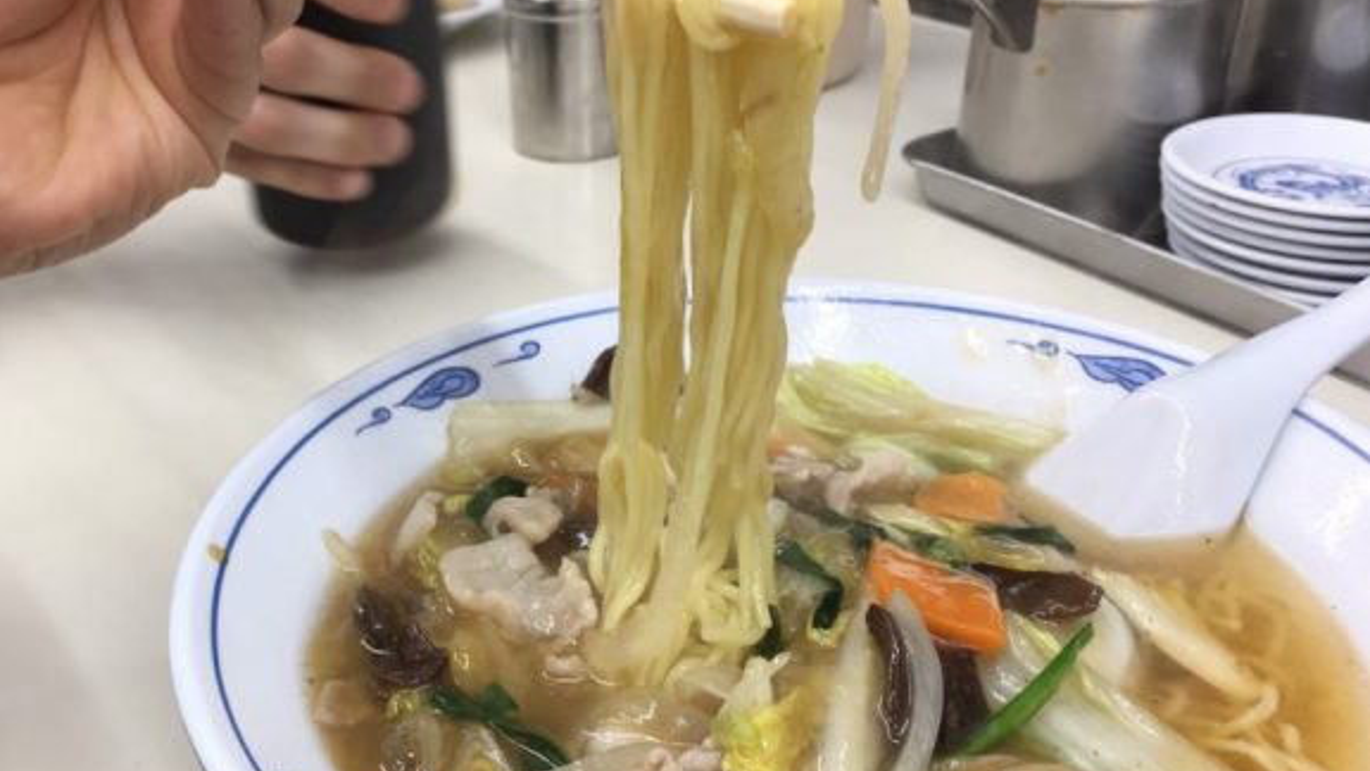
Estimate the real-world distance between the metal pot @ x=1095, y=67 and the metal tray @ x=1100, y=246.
62mm

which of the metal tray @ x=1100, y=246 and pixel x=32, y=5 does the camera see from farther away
The metal tray @ x=1100, y=246

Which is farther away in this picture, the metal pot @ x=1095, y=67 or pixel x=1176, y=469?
The metal pot @ x=1095, y=67

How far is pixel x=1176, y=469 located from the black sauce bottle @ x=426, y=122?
291mm

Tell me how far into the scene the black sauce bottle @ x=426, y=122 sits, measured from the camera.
658mm

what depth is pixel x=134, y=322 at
628mm

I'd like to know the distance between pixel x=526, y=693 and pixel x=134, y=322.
239mm

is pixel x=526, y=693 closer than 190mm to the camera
No

